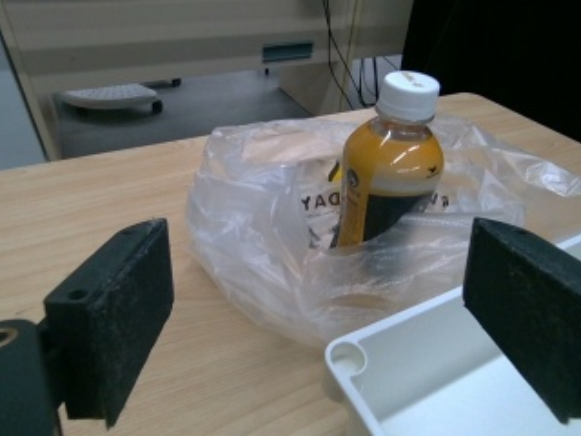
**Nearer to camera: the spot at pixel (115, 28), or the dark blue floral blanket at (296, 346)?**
can't see any dark blue floral blanket

